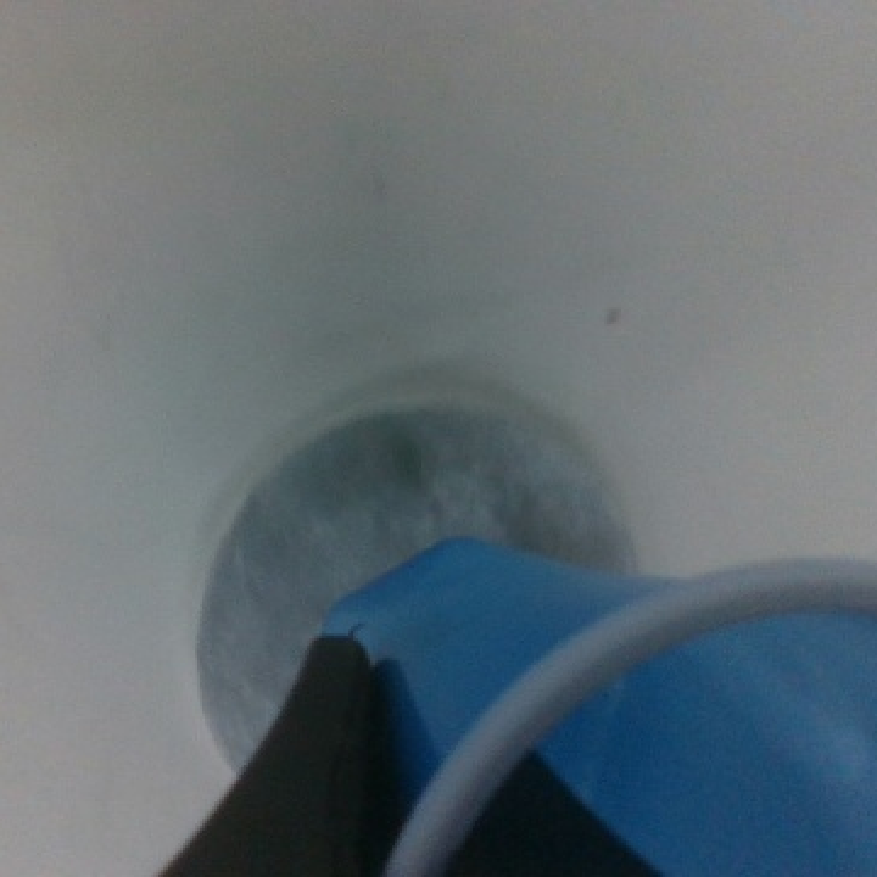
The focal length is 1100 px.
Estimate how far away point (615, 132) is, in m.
0.207
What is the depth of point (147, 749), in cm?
19.6
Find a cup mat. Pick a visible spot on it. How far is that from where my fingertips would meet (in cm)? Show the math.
Where the fingertips would meet: pixel (395, 709), depth ≈ 11.9 cm
Cup mat: pixel (373, 527), depth ≈ 19.8 cm
Forward = object depth - fingertip depth = 19.8 - 11.9 = 7.9 cm
Right of the fingertips ≈ -0.1 cm
Down from the fingertips ≈ -1.4 cm
Total distance = √(forward² + right² + down²) = √(7.9² + (-0.1)² + (-1.4)²) = 8.0 cm
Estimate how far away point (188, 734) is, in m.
0.197
